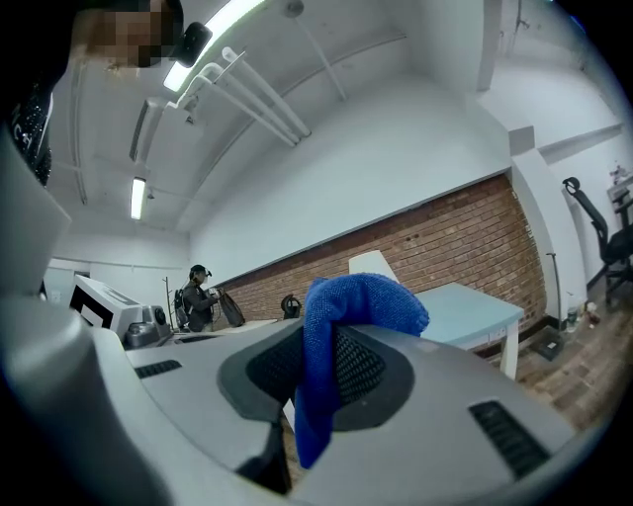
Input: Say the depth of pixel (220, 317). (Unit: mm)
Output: Roughly 2483 mm.
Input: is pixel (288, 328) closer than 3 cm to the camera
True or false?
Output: False.
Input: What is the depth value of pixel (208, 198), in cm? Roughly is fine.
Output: Roughly 260 cm.
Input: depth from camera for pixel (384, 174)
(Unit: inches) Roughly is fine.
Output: Roughly 46 in.
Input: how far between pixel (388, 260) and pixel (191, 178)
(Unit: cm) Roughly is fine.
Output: Roughly 340 cm.
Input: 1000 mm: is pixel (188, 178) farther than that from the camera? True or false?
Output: True.
